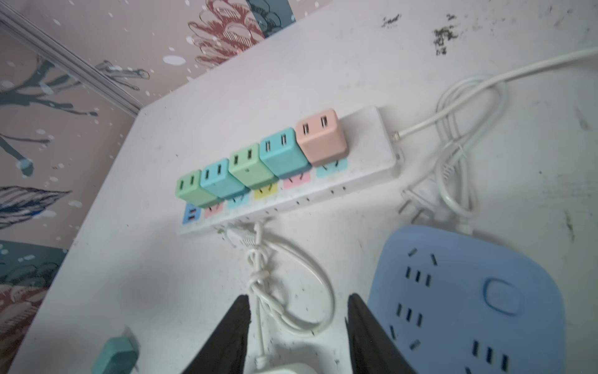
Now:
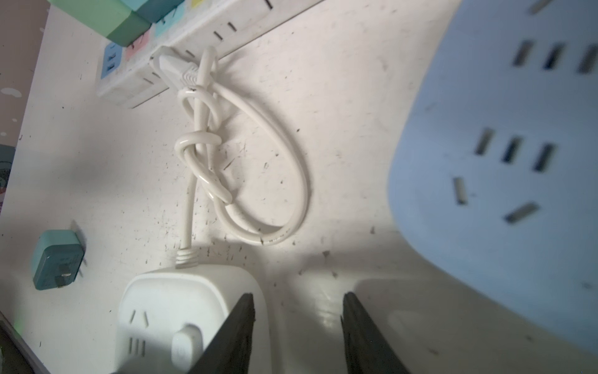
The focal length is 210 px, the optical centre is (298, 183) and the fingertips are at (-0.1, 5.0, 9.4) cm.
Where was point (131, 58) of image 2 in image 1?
[209, 217]
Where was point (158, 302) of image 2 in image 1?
out of view
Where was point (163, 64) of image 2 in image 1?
[229, 233]
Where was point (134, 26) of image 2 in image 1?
[214, 201]
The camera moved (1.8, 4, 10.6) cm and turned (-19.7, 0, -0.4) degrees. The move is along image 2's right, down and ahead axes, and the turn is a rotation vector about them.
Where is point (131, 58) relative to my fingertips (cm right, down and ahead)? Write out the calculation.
Match in image 1: (209, 217)
Lens distortion: small, but non-square pixels can throw off triangulation
Depth by eye ≈ 17.1 cm
Right of the camera ≈ -13.6 cm
Down from the camera ≈ -9.6 cm
Offset = (right, down, depth) - fingertips = (-13.6, -9.6, 17.1) - (-0.1, 5.0, 9.4) = (-13.5, -14.6, 7.7) cm
Would closing now pinch that exact spot? no
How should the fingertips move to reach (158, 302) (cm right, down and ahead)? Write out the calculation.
Match in image 1: out of view, so can't triangulate
Depth by eye ≈ 10.7 cm
Right of the camera ≈ -7.1 cm
Down from the camera ≈ 5.7 cm
Offset = (right, down, depth) - fingertips = (-7.1, 5.7, 10.7) - (-0.1, 5.0, 9.4) = (-7.0, 0.7, 1.3) cm
Would closing now pinch that exact spot? no
